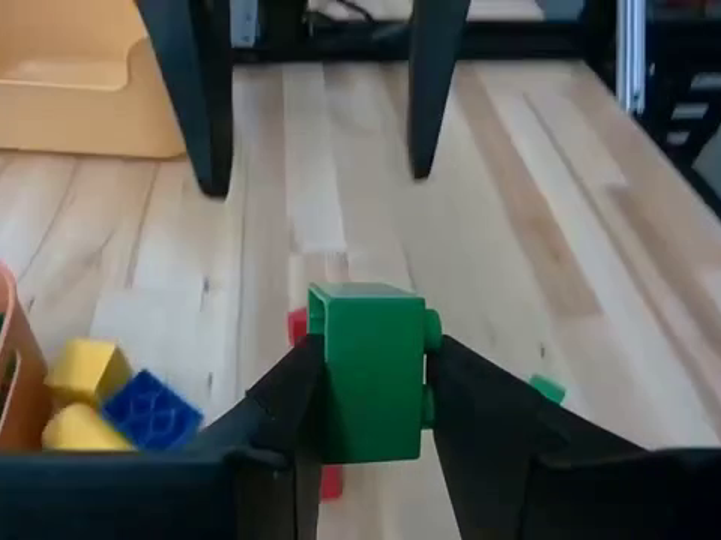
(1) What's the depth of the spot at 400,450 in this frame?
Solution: ~9 centimetres
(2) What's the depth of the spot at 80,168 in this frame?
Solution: ~41 centimetres
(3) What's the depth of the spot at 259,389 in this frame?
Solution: ~8 centimetres
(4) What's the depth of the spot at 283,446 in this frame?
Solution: ~6 centimetres
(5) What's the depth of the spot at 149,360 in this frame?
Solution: ~30 centimetres
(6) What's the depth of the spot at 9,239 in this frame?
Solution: ~35 centimetres
